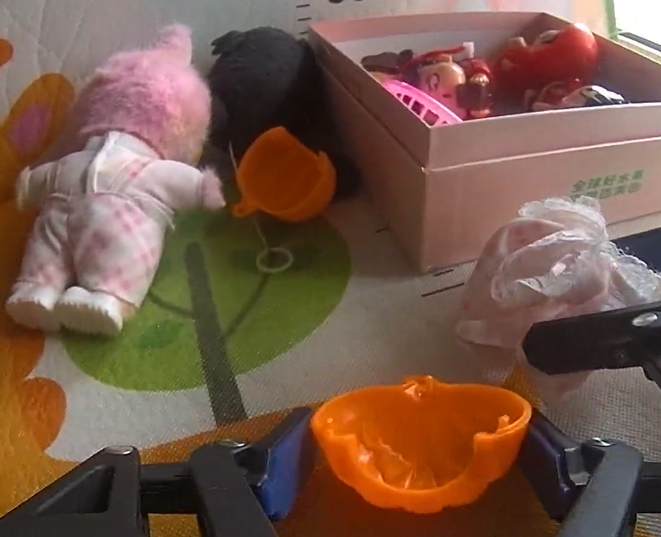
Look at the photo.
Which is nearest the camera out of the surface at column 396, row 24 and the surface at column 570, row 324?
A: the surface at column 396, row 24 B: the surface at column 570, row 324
B
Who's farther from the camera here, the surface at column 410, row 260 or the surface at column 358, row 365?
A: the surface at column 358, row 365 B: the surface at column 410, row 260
B
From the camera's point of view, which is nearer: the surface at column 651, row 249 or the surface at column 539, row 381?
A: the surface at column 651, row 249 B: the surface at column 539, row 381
B
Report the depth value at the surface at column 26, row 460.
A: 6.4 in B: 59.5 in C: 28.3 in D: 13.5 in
A
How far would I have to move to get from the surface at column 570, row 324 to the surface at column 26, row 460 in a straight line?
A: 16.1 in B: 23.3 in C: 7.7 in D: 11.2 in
C
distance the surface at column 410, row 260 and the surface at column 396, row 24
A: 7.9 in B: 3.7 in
A
